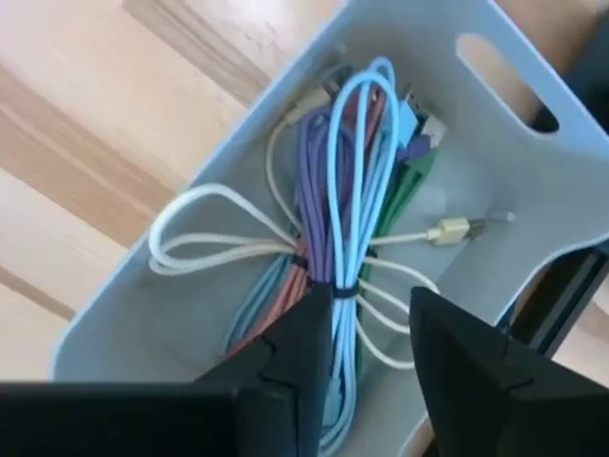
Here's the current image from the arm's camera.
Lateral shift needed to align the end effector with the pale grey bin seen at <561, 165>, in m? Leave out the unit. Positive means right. 0.091
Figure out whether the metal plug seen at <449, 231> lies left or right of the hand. right
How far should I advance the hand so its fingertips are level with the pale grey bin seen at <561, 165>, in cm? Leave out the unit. 9.1
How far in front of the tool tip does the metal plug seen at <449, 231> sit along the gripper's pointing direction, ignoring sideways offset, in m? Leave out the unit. 0.122
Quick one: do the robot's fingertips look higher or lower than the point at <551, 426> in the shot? higher
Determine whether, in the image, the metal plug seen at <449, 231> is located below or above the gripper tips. above
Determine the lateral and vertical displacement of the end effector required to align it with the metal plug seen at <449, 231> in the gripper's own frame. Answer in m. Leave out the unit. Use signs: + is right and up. (0.053, -0.026)
